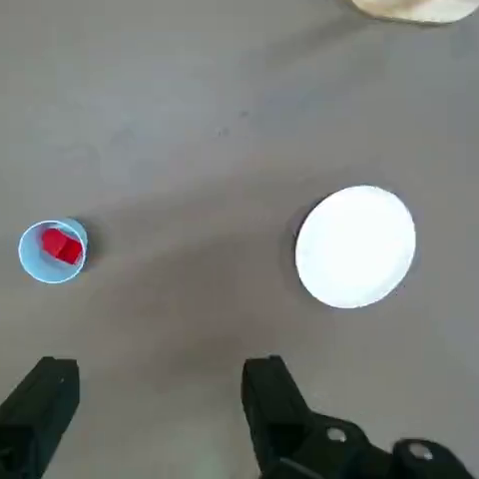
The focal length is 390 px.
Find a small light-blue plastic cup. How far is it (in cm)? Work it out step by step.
Pixel: (41, 266)
Opposite edges: (19, 255), (87, 247)
Apparent size = sqrt((87 - 19)^2 + (255 - 247)^2) = 68 px
Real size ≈ 7.9 cm
Depth = focal length * real size / apparent size = 390 * 7.9 / 68 = 45.3 cm
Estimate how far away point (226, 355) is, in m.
0.598
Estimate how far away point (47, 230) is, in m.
0.486
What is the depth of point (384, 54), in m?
0.522
